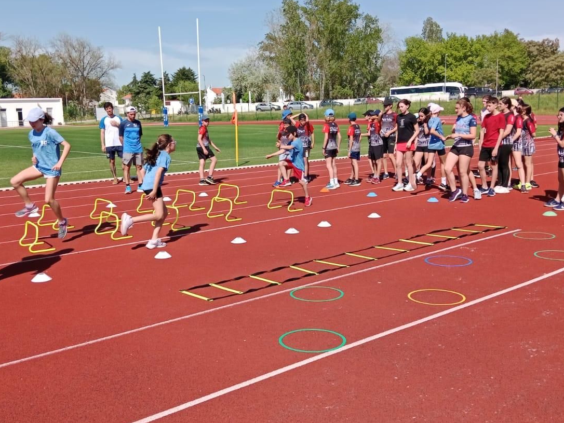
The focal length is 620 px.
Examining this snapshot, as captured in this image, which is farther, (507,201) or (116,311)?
(507,201)

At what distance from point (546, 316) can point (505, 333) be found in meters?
0.67

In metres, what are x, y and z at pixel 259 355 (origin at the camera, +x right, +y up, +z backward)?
(-0.18, -1.17, -4.98)

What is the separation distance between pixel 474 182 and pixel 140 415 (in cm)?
1087

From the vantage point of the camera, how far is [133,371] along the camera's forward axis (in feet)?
15.4

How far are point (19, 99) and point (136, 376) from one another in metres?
75.6

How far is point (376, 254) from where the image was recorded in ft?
27.4

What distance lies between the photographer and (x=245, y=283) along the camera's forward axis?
7094mm

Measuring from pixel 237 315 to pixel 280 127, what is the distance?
801 centimetres

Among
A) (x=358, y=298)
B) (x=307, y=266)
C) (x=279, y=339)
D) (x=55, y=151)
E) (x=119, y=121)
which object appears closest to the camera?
(x=279, y=339)

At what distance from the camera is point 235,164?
20.9 m

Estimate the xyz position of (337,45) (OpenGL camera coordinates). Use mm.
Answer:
(7093, 21379, -80618)

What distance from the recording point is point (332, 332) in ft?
18.0

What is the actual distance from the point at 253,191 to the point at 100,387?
10590 millimetres

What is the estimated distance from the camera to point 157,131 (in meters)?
46.7

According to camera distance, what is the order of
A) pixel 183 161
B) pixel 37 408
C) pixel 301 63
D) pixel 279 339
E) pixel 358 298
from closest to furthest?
pixel 37 408, pixel 279 339, pixel 358 298, pixel 183 161, pixel 301 63

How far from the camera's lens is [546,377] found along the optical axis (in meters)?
4.54

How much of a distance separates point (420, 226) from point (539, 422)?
642 centimetres

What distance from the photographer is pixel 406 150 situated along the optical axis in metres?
14.0

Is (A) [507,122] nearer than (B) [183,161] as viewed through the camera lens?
Yes

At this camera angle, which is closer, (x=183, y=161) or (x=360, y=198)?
(x=360, y=198)

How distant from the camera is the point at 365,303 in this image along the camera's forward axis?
6.27 m

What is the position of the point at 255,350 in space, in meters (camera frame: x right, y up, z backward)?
(-0.22, -1.15, -5.09)
